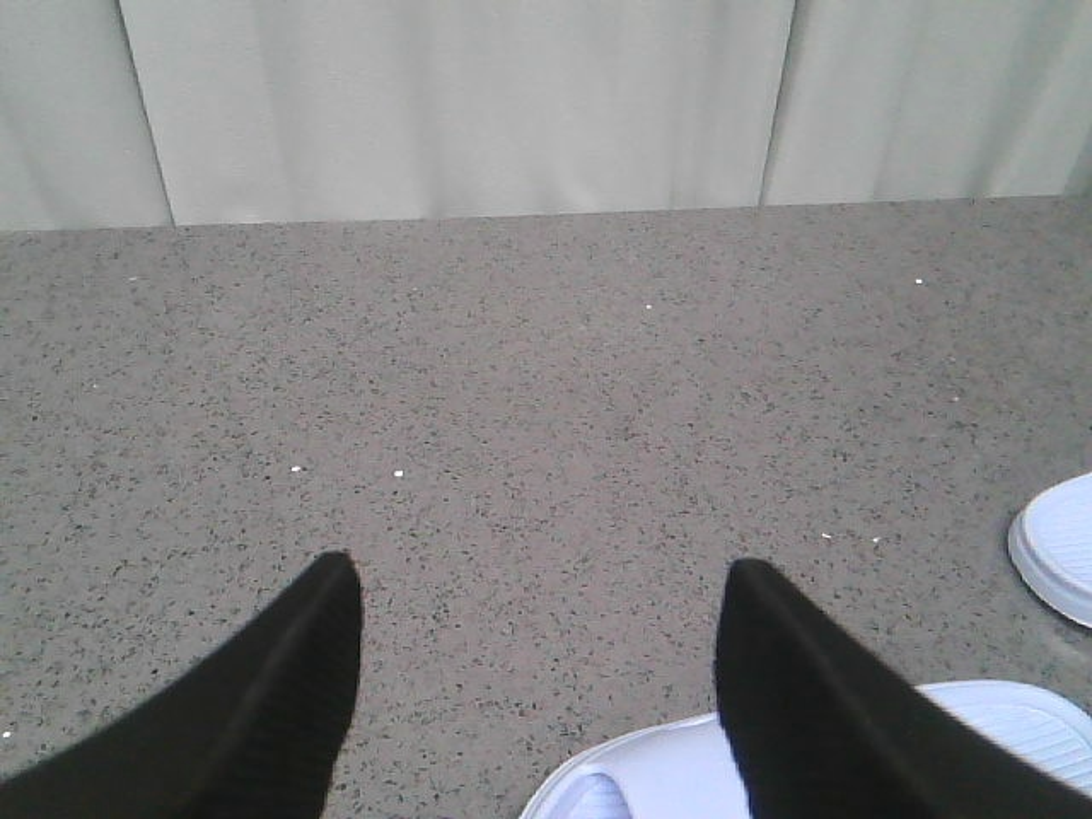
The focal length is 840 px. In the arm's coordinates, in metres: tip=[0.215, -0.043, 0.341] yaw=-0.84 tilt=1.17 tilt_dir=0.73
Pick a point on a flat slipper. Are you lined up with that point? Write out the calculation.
Flat slipper: pixel (649, 790)
Going straight down, the gripper lands: below the image
Offset right in the image ~ 0.044 m
Offset up in the image ~ 0.051 m
Image right, in the arm's axes = (cos(yaw), sin(yaw)) = (cos(-0.84), sin(-0.84)) = (0.667, -0.745)
Image up, in the arm's axes = (-sin(yaw), cos(yaw)) = (0.745, 0.667)
Move = offset right * image right + offset up * image up = 0.044 * (0.667, -0.745) + 0.051 * (0.745, 0.667) = (0.067, 0.001) m
Target = tip + move = (0.215, -0.043) + (0.067, 0.001) = (0.282, -0.042) m
Distance to move = sqrt(0.067**2 + 0.001**2) = 0.067 m
Lined up (within 0.02 m)? 0.067 >= 0.02, so no
